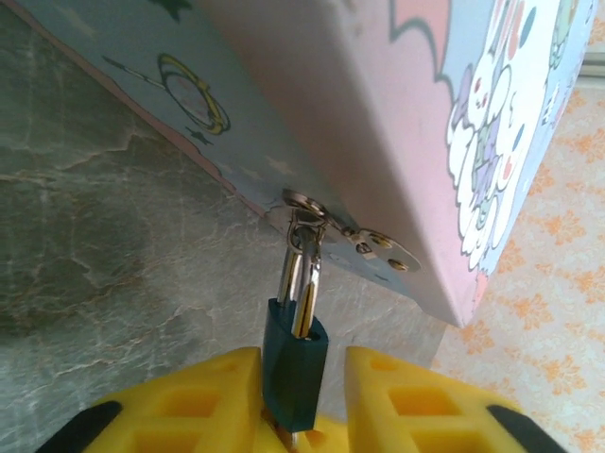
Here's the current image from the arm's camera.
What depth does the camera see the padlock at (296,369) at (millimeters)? 83 millimeters.
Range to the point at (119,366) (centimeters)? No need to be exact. 11 centimeters.
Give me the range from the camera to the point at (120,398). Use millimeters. 66 millimeters.
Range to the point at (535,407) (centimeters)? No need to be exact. 55 centimeters.
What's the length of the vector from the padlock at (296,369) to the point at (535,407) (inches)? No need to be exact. 25 inches.
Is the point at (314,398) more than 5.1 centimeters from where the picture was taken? Yes.
